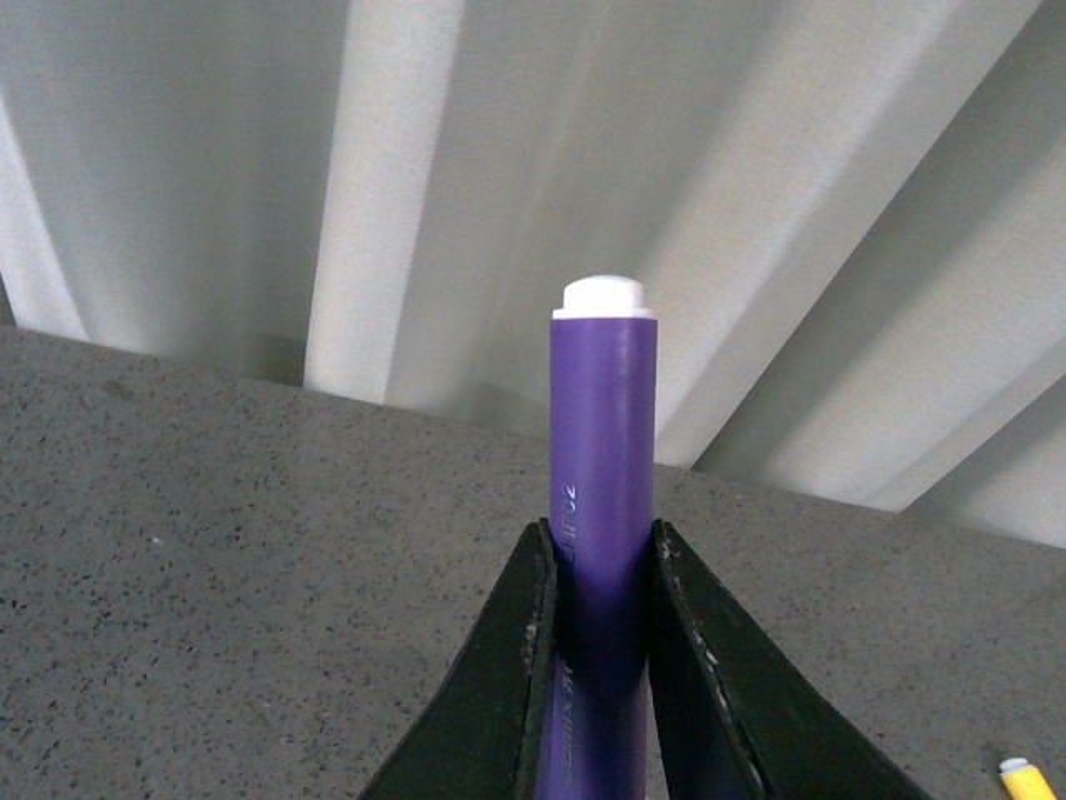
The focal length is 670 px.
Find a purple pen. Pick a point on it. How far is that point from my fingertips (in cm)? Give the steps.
Where the fingertips would meet: at (591, 549), depth: about 10.2 cm
Purple pen: at (593, 749), depth: about 8.9 cm
Ahead = object depth - fingertip depth = 8.9 - 10.2 = -1.3 cm
Right of the fingertips: about -0.1 cm
Down from the fingertips: about 2.4 cm
Straight-line distance = sqrt(ahead^2 + right^2 + down^2) = sqrt((-1.3)^2 + (-0.1)^2 + 2.4^2) = 2.7 cm
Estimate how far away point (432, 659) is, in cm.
26.4
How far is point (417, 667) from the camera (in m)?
0.260
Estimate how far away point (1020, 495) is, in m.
0.459
